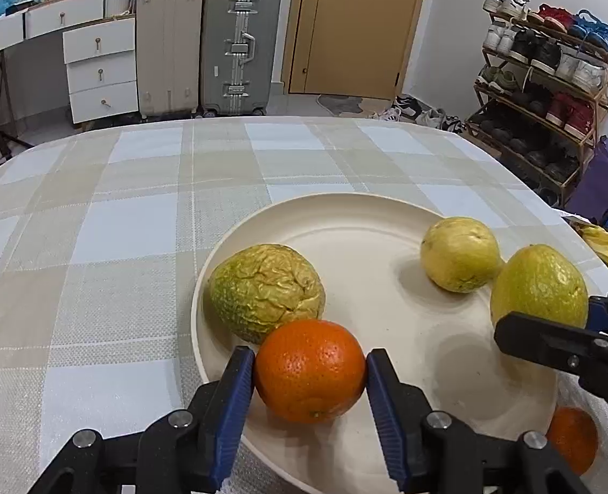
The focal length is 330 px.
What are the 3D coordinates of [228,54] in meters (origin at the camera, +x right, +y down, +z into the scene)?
(-0.364, -0.931, 1.375)

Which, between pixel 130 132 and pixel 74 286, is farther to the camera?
pixel 130 132

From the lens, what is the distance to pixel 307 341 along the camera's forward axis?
0.10 meters

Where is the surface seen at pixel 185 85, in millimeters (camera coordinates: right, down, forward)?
(-581, -801, 1418)

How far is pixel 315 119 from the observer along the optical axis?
0.44 meters

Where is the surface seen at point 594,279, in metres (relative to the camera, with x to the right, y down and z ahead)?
(0.315, 0.028, 0.254)

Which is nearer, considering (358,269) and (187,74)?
(358,269)

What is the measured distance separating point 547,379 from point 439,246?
0.10 m

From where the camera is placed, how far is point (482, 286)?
20.2 cm

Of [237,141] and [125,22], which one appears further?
[125,22]

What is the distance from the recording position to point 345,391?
0.10 meters

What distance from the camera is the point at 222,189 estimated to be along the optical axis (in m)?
0.28

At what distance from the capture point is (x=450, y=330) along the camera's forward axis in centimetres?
18.5

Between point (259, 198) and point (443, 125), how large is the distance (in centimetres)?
192.3

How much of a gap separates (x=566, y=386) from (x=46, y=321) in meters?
0.34

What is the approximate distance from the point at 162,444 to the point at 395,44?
103.42 inches

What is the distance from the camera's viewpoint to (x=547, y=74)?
101.4 cm

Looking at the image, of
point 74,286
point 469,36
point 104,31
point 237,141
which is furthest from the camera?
point 469,36

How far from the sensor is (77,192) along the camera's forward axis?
0.25 meters

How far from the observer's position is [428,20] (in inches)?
76.83

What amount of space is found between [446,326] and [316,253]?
0.10m

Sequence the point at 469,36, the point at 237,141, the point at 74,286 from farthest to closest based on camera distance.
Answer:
the point at 469,36 → the point at 237,141 → the point at 74,286

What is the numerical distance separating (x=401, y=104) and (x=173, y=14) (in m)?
1.62
